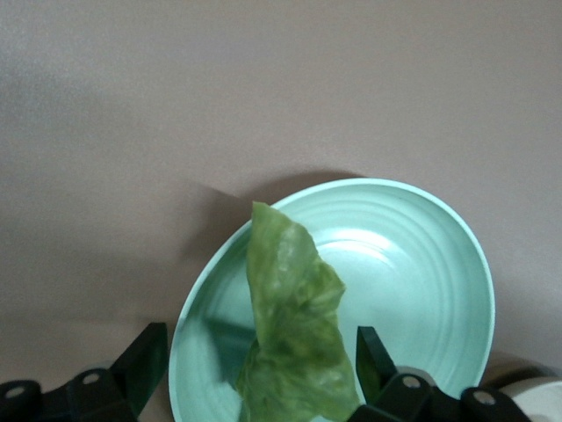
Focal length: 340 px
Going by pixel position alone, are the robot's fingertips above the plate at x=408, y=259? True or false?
False.
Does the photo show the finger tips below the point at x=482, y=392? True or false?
False.
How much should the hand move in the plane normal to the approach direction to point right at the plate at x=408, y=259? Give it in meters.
0.089 meters to the right / 0.029 meters up.
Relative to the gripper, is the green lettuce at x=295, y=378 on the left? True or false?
false
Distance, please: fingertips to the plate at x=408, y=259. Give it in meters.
Approximately 0.108 meters.
